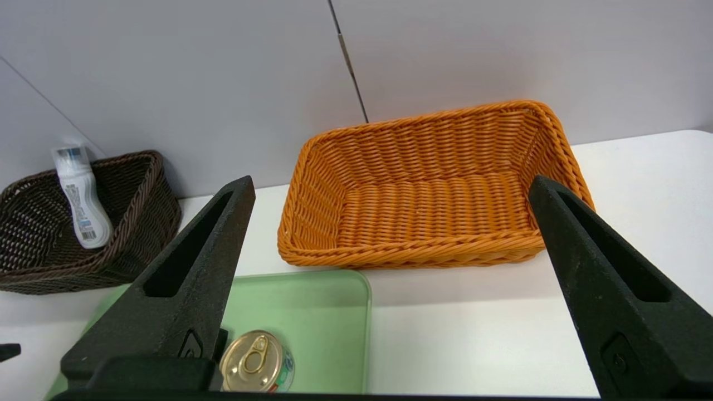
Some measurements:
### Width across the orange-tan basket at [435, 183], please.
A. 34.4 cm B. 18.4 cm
B. 18.4 cm

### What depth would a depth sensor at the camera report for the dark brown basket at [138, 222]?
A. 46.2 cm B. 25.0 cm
A. 46.2 cm

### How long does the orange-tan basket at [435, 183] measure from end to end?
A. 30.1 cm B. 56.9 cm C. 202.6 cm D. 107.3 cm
A. 30.1 cm

